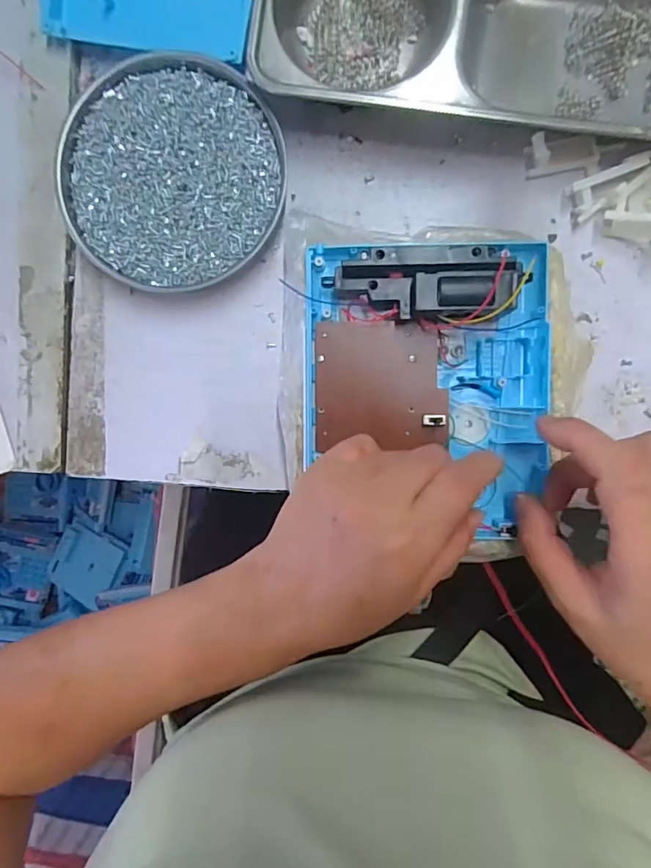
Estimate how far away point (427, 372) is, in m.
0.25
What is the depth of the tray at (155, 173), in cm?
30.9
